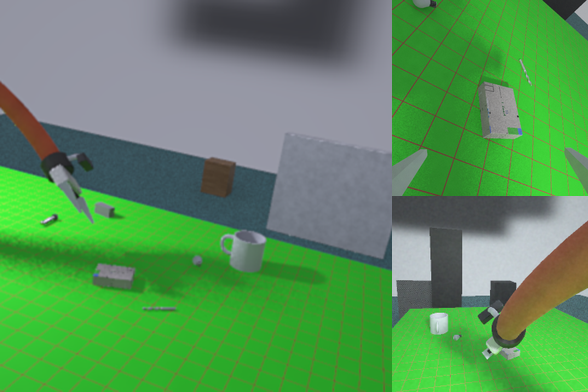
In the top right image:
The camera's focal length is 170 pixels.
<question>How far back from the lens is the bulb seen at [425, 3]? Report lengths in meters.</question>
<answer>~0.304 meters</answer>
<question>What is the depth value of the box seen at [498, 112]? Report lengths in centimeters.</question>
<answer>~26.5 centimeters</answer>
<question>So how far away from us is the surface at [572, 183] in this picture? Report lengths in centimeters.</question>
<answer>~30.8 centimeters</answer>
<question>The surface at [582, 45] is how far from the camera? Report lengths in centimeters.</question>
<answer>~73.9 centimeters</answer>
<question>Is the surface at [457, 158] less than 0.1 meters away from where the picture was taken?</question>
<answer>no</answer>
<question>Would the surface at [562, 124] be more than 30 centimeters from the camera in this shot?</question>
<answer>yes</answer>
